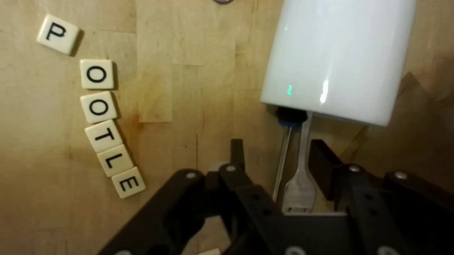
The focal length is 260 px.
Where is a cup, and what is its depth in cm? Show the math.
Position in the image: (337, 60)
Edge pixels: (274, 39), (404, 64)
Apparent span = √((404 - 274)² + (64 - 39)²) = 132 px
Physical span ≈ 7.7 cm
Distance = focal length × physical span / apparent span = 260 × 7.7 / 132 = 15.2 cm
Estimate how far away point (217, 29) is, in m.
0.188
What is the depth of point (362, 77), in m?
0.142
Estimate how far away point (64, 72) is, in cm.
16.6
